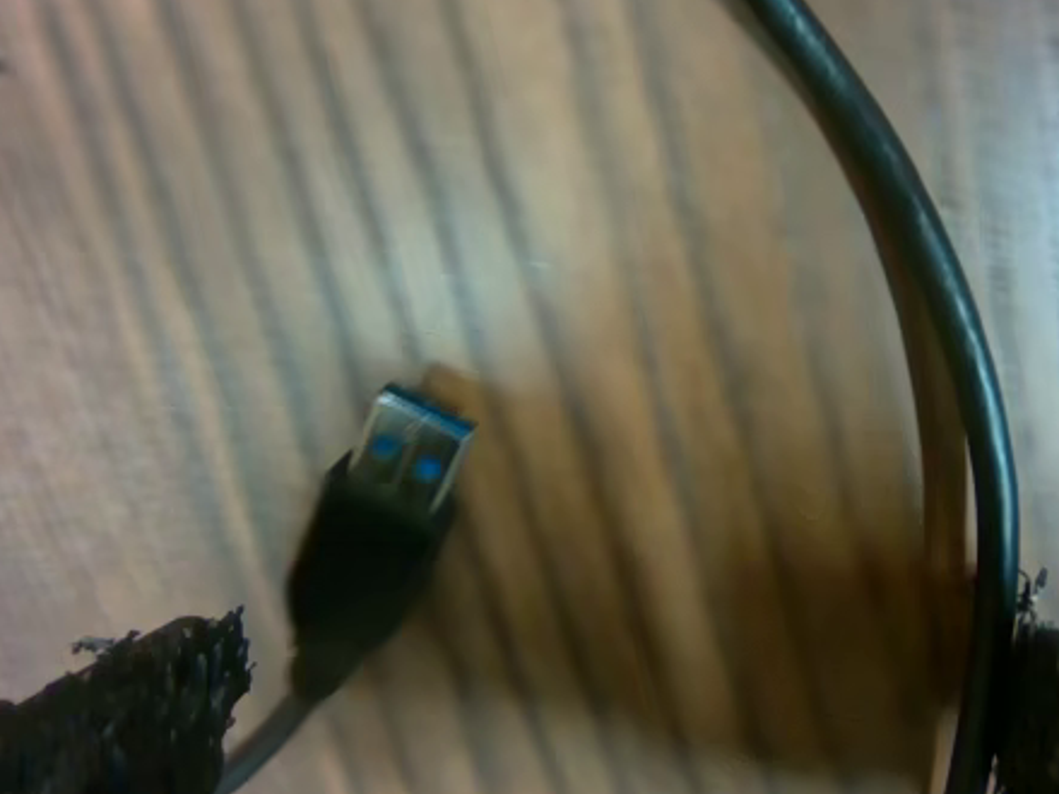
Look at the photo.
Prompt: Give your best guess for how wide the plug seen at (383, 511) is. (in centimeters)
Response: roughly 1.8 centimeters

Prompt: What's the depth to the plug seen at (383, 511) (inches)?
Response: The depth is 4.2 inches.

